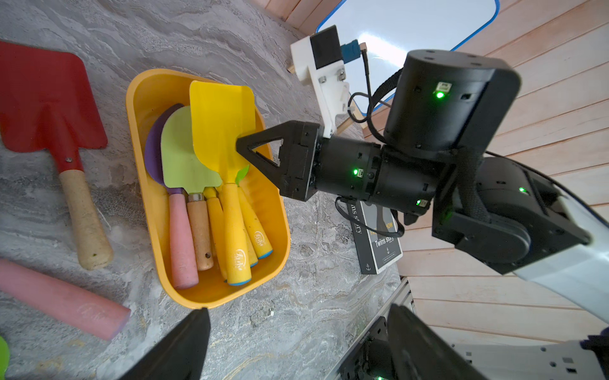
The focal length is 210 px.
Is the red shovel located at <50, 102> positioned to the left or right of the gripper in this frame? That's left.
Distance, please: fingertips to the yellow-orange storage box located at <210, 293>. Approximately 0.172 metres.
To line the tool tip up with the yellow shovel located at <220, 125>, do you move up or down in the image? Move up in the image.
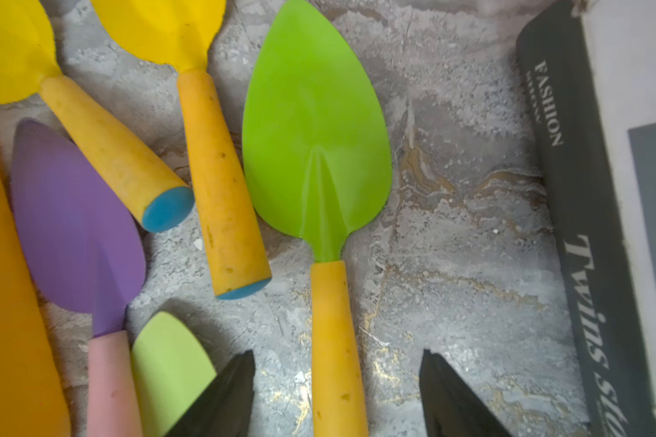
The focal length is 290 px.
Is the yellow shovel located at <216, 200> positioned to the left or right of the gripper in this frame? That's left.
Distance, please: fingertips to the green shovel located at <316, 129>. Approximately 0.095 metres.
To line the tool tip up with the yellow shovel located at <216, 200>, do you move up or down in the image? Move up in the image.
